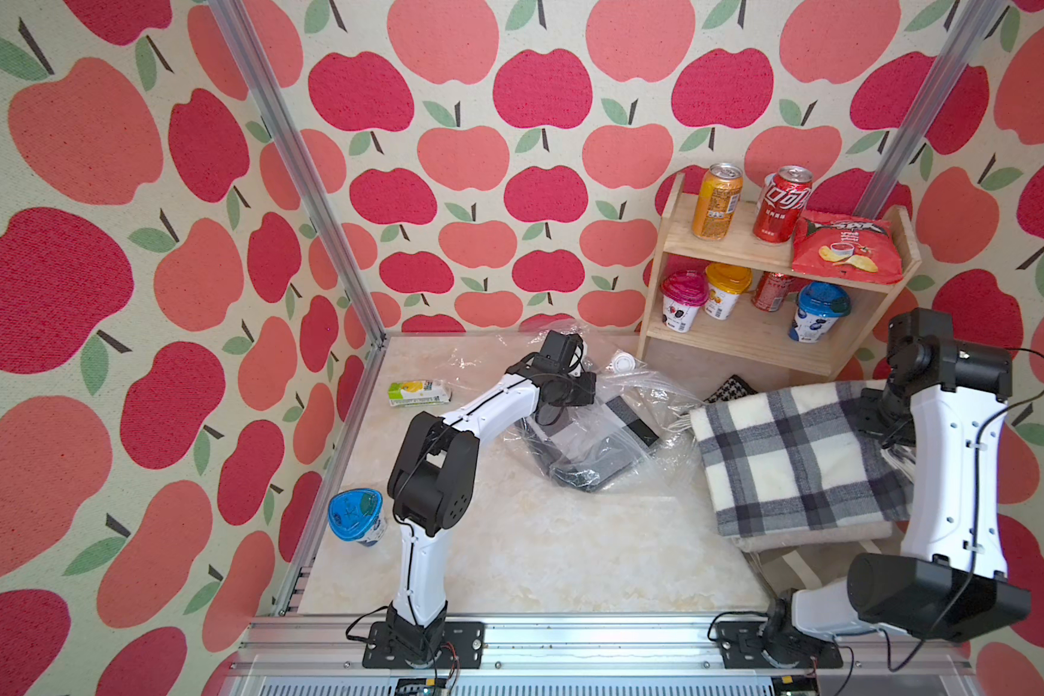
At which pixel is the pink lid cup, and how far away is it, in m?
(682, 291), 0.868 m
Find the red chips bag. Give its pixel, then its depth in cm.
(874, 252), 70.1 cm
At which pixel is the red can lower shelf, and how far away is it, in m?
(770, 291), 0.930 m
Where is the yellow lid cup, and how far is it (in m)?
(726, 282), 0.895 m
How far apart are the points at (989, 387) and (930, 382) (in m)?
0.048
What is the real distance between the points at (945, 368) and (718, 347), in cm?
48.2
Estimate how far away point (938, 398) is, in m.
0.447
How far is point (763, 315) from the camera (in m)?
0.965
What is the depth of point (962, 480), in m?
0.416
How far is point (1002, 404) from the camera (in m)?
0.436
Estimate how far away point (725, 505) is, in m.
0.839
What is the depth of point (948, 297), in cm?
77.9
